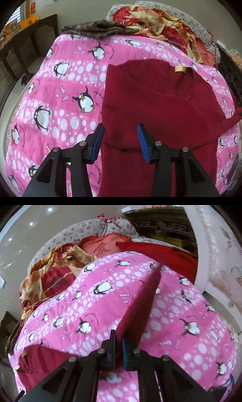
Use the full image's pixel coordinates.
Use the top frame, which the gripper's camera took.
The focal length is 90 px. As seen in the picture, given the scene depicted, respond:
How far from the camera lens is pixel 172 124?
16.3 cm

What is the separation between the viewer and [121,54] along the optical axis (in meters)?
0.22

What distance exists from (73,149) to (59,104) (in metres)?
0.14

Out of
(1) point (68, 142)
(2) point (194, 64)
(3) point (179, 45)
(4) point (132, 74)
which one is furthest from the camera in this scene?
(3) point (179, 45)

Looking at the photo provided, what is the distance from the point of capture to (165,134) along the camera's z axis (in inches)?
6.14

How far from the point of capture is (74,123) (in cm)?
16.2

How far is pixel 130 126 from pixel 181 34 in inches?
31.31

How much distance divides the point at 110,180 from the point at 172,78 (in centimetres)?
26.0

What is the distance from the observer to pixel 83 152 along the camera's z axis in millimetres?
66

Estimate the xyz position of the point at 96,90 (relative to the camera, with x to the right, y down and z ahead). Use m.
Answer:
(-0.055, -0.026, 0.204)

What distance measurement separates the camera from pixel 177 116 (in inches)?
6.71

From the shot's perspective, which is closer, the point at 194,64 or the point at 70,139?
the point at 70,139

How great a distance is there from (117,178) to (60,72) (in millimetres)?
273

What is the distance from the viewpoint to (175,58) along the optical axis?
262 mm

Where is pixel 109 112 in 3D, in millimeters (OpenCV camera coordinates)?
(-20, 19, 163)

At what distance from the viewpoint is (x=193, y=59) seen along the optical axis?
51.5 centimetres

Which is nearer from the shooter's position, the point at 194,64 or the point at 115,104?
the point at 115,104
